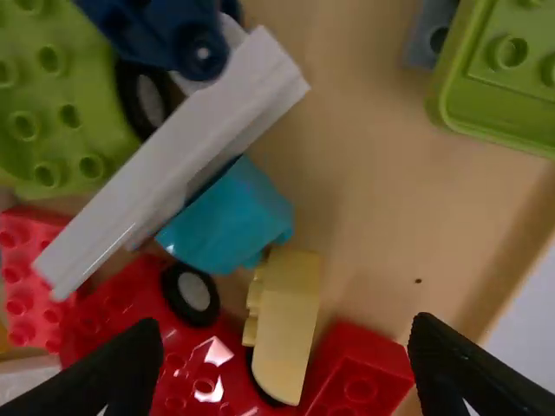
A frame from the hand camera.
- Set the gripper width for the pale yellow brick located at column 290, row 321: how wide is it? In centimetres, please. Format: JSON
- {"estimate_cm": 2.4}
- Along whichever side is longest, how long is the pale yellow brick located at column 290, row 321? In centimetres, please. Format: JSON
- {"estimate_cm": 5.2}
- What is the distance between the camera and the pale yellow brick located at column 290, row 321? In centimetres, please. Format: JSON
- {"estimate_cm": 11.0}
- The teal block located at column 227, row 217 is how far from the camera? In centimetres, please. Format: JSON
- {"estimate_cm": 10.6}
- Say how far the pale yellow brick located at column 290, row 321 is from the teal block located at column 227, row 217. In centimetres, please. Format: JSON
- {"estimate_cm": 3.9}
